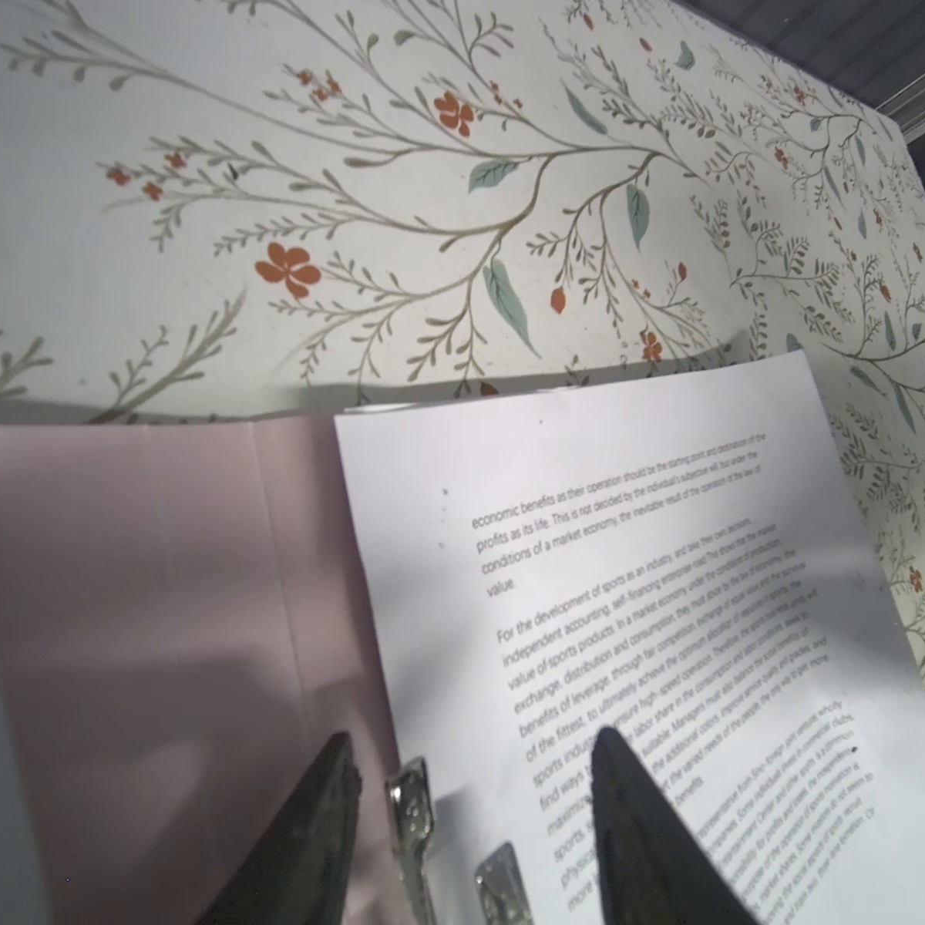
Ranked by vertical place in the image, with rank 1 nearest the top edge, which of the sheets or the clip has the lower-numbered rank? the sheets
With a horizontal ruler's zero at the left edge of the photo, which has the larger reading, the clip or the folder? the clip
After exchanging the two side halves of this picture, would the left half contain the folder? no
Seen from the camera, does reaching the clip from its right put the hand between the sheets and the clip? yes
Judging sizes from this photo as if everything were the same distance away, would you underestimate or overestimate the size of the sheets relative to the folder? underestimate
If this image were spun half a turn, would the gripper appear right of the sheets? yes
